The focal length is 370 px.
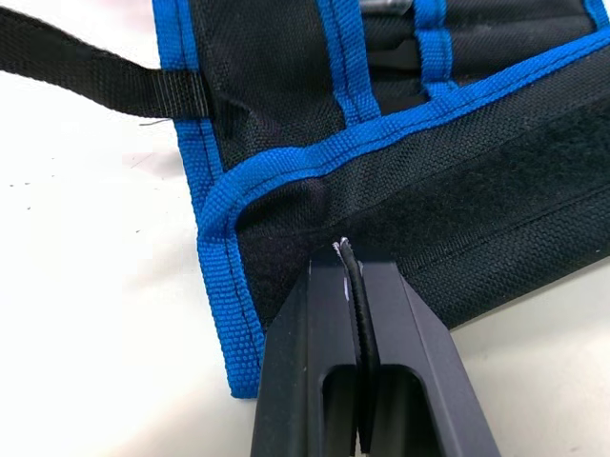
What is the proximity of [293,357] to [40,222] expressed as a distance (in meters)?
0.094

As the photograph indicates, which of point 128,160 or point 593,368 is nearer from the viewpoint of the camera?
point 593,368

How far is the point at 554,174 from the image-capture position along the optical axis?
102 millimetres

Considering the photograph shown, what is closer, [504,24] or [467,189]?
[467,189]

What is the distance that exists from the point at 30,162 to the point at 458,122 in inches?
5.32

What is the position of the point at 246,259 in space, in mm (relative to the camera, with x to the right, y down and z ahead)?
(-15, 8, 96)

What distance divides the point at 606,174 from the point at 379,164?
0.206ft

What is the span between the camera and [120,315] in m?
0.097

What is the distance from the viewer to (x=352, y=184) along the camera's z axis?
103 millimetres

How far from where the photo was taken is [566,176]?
102mm

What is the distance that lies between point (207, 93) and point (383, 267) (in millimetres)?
71

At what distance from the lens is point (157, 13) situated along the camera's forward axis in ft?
0.339

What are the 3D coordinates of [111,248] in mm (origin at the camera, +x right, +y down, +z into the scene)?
(-56, 6, 106)

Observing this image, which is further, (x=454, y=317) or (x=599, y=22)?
(x=599, y=22)

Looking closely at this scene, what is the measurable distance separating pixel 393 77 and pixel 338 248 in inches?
2.51

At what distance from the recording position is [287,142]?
4.22 inches

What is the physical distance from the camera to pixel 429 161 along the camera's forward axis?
0.339 feet

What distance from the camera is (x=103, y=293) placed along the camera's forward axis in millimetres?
100

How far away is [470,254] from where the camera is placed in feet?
0.314

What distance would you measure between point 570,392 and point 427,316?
54 millimetres

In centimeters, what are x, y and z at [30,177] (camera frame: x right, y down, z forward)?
(-8.7, -1.6, 11.7)
